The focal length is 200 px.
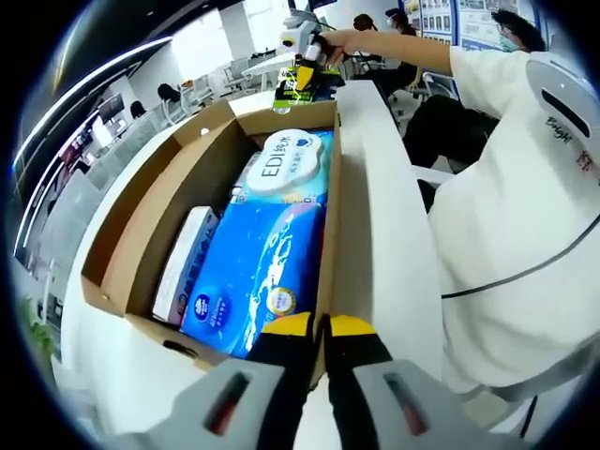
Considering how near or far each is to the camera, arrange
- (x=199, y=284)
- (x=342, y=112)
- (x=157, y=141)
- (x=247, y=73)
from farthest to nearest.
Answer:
1. (x=247, y=73)
2. (x=157, y=141)
3. (x=342, y=112)
4. (x=199, y=284)

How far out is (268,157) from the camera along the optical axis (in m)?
0.21

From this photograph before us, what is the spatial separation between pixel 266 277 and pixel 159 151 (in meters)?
0.32

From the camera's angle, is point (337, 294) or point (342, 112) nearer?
point (337, 294)

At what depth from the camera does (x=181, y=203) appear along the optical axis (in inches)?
6.91

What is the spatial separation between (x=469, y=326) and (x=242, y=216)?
251mm

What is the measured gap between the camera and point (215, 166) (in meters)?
0.23

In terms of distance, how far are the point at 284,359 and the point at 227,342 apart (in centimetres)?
7.2

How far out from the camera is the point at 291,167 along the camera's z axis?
0.20 meters

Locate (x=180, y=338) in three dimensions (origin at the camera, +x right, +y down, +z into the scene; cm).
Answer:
(-9.6, 8.0, 10.3)

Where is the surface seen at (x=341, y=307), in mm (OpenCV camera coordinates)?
(27, 75, 176)

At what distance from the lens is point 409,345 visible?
14.2cm

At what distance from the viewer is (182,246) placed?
6.18 inches

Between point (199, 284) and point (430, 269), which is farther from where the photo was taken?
point (430, 269)

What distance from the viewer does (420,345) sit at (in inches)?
5.48

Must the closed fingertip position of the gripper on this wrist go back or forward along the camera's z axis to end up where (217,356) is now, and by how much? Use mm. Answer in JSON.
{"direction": "back", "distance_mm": 30}

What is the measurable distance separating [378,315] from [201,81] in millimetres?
4825

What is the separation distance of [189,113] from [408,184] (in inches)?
157.18

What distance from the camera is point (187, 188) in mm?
183

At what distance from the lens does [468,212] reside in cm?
18.0

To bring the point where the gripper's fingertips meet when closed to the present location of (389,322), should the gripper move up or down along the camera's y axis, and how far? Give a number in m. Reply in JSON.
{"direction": "down", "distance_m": 0.037}

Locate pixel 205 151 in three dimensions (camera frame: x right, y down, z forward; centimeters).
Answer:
(-13.5, -9.7, 20.9)

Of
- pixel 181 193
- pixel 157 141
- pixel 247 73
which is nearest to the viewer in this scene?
pixel 181 193

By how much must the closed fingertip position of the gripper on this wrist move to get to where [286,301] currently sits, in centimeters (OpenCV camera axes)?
(-1.5, -0.1, 0.2)

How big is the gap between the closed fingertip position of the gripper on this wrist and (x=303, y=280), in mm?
19

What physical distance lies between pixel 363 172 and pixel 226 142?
0.665 feet
